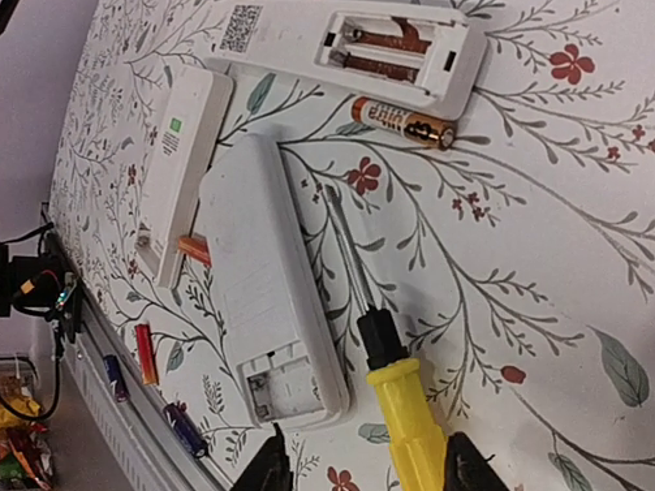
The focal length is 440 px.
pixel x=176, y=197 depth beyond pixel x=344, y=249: 0.07 m
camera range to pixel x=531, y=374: 0.12 m
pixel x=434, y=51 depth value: 0.13 m
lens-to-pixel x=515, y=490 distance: 0.12 m
